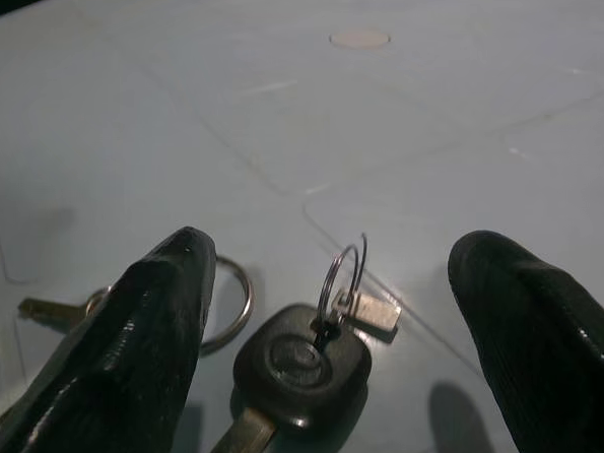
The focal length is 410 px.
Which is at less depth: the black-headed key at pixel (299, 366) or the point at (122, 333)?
point at (122, 333)

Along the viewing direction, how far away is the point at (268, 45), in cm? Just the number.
33.1

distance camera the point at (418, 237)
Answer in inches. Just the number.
6.4

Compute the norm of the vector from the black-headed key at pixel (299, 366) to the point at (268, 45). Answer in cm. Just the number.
28.7

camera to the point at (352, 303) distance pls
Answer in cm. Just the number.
13.8

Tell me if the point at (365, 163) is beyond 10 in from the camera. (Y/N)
N

